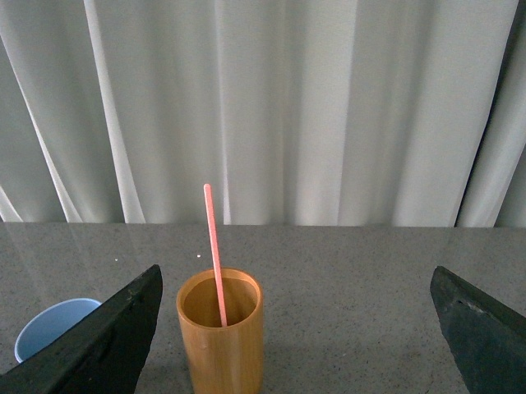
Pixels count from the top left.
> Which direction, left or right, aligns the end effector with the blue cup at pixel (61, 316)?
left
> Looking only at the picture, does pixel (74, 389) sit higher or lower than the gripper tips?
lower
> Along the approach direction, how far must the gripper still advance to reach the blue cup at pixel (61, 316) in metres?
0.155
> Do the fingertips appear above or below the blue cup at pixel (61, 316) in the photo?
above
